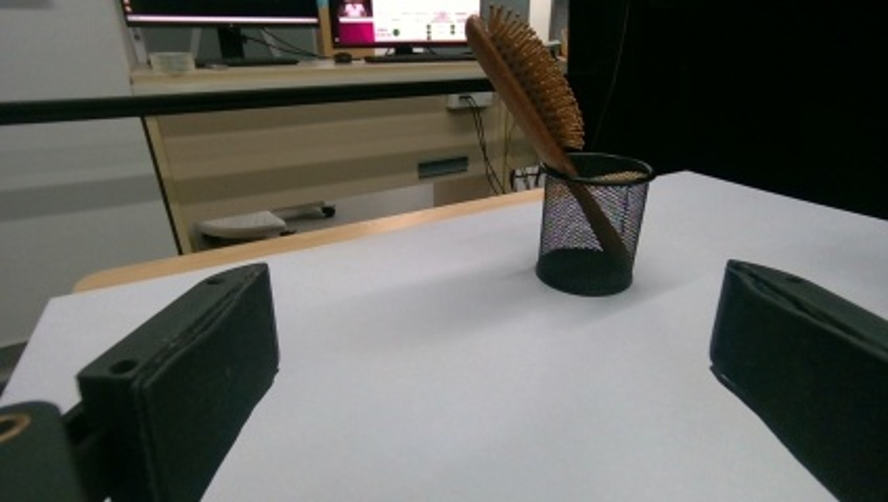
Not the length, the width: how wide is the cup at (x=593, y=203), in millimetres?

77 millimetres

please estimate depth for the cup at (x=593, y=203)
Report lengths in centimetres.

33.8 centimetres

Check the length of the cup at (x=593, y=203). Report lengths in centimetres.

12.6 centimetres

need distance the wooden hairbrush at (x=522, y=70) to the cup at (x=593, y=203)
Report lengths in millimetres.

109 millimetres

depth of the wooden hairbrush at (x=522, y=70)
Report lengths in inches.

12.2 inches

